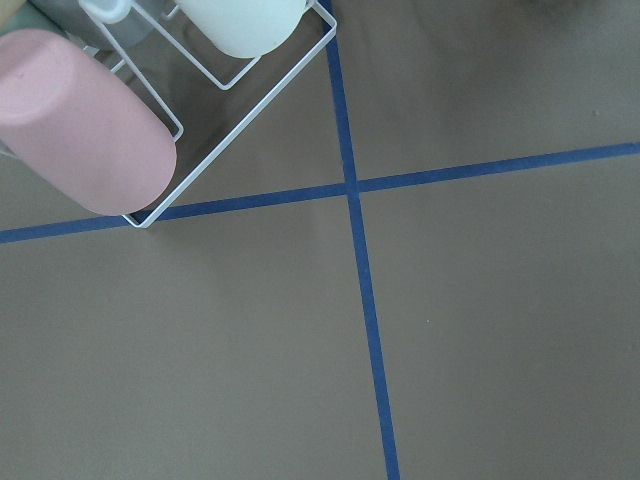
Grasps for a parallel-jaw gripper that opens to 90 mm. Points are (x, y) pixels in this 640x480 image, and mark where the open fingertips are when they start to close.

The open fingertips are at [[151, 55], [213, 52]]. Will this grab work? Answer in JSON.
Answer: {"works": true}

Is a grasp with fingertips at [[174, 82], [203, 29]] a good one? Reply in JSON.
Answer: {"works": true}

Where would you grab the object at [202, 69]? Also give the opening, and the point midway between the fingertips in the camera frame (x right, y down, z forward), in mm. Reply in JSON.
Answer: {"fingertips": [[176, 71], [202, 52]], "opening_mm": 25, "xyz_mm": [-103, -143, 367]}

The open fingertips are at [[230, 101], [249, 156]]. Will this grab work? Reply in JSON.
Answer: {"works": true}

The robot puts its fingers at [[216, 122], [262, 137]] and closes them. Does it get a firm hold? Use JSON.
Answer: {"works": true}

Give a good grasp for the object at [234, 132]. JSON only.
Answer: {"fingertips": [[226, 120], [248, 144]]}

